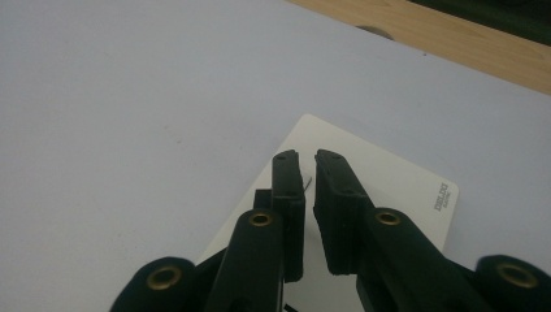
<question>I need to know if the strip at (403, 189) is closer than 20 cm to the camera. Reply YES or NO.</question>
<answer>YES</answer>
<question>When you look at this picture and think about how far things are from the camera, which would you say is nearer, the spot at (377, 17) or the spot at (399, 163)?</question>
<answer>the spot at (399, 163)</answer>
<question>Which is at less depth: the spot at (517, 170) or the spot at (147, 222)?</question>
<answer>the spot at (147, 222)</answer>
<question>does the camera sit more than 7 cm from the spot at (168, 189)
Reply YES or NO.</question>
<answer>YES</answer>
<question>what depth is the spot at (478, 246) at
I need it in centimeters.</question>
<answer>14.6 cm</answer>
